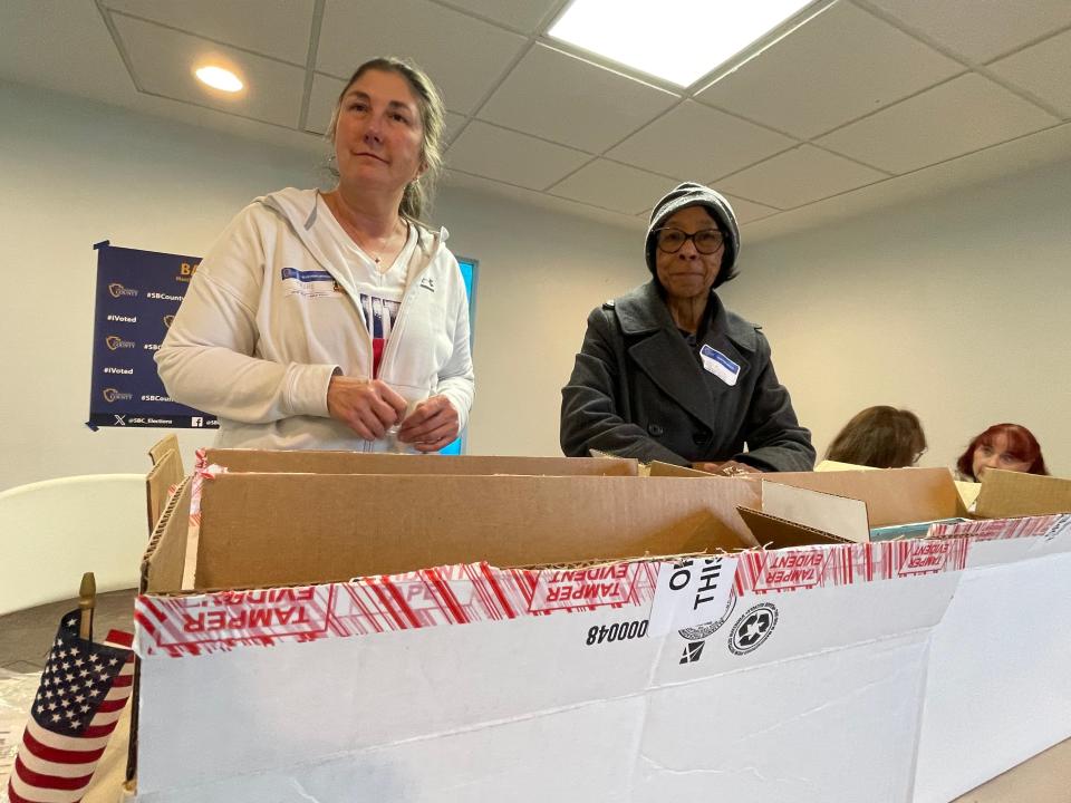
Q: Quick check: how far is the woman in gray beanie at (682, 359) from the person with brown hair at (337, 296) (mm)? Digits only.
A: 674
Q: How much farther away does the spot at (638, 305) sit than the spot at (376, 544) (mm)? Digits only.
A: 862
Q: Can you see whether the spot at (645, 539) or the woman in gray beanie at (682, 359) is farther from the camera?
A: woman in gray beanie at (682, 359)
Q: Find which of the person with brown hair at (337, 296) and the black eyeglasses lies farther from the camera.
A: black eyeglasses
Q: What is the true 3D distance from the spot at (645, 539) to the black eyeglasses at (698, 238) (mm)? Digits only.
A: 874
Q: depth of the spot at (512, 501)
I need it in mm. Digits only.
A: 585
